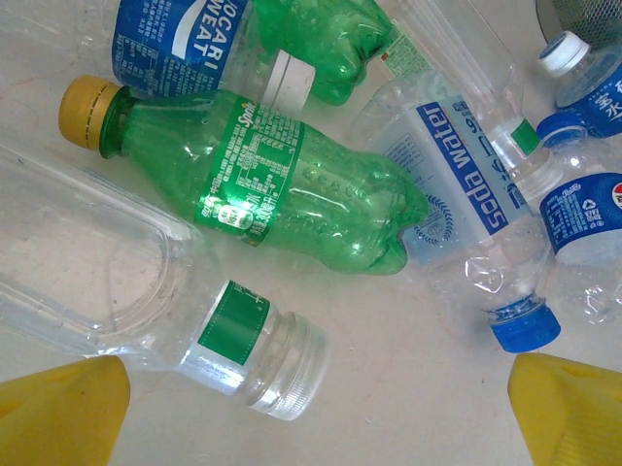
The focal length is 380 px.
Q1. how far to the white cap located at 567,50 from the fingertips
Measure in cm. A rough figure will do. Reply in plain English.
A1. Distance from the claw tips to the white cap located at 567,50 is estimated at 35cm.

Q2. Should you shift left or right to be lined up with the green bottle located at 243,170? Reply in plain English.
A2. Relative to my fingers, the green bottle located at 243,170 is on my left.

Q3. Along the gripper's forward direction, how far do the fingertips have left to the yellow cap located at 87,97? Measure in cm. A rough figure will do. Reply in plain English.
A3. The forward offset of the yellow cap located at 87,97 from the gripper's fingertips along the tool axis is 9cm.

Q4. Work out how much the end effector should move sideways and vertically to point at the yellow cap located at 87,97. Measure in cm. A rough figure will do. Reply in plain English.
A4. The in-plane displacement between the gripper axis and the yellow cap located at 87,97 amounts to 9cm to the left and 6cm up.

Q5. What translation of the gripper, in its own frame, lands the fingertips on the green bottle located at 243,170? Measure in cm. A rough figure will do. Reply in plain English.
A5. In gripper coordinates, the offset from the fingertips to the green bottle located at 243,170 is 3cm to the left, 3cm up and 7cm forward.

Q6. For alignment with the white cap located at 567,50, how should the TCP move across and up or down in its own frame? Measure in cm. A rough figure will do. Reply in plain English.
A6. The sideways and vertical offset from the gripper's axis to the white cap located at 567,50 is 20cm to the right and 7cm up.

